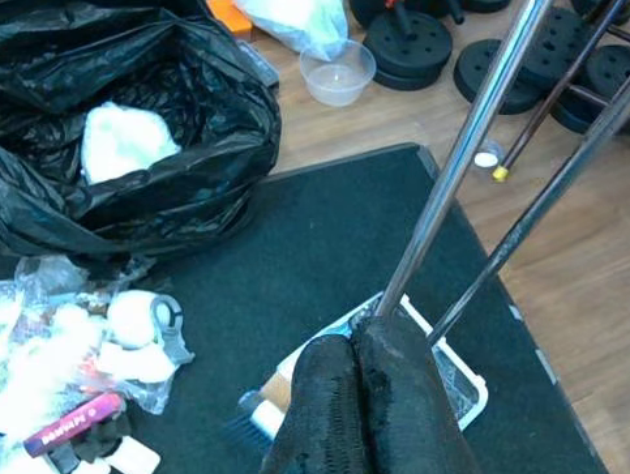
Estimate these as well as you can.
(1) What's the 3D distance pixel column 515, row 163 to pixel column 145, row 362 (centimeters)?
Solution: around 77.9 centimetres
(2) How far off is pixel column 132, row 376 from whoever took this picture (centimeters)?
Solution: around 74.1 centimetres
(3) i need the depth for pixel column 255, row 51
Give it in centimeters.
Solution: around 110.7 centimetres
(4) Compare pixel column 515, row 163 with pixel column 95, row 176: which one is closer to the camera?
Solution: pixel column 95, row 176
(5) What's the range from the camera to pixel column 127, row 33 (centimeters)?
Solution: around 82.1 centimetres
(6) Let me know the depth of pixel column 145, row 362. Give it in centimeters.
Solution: around 75.6 centimetres
